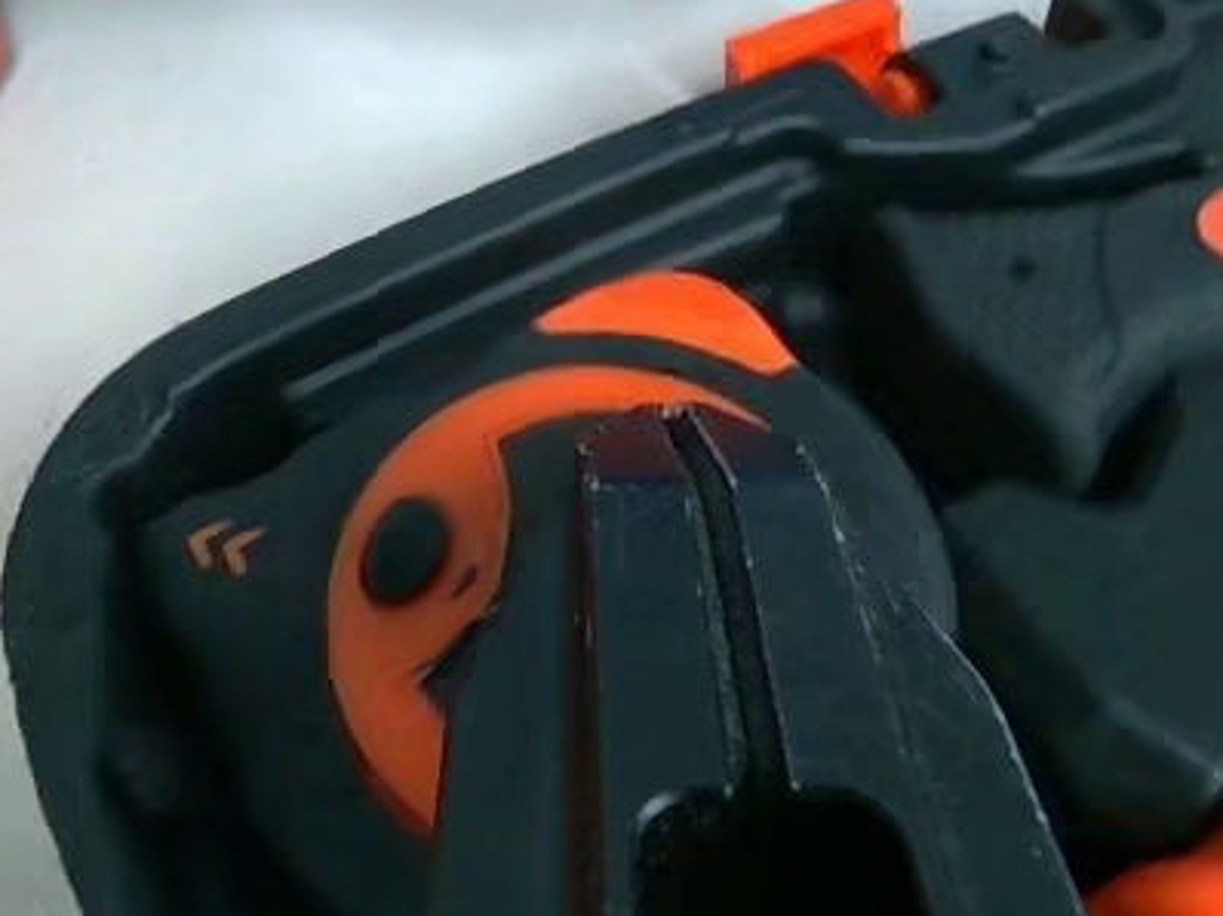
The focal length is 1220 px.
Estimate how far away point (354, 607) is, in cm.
10.1
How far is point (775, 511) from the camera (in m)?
0.07
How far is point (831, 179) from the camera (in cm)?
13.4
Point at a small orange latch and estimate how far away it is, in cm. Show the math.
Pixel: (852, 32)
Edge pixels: (726, 52), (898, 52)
Apparent size = 898 - 726 = 172 px
Actual size ~ 2.1 cm
Depth = focal length * actual size / apparent size = 1220 * 2.1 / 172 = 14.9 cm
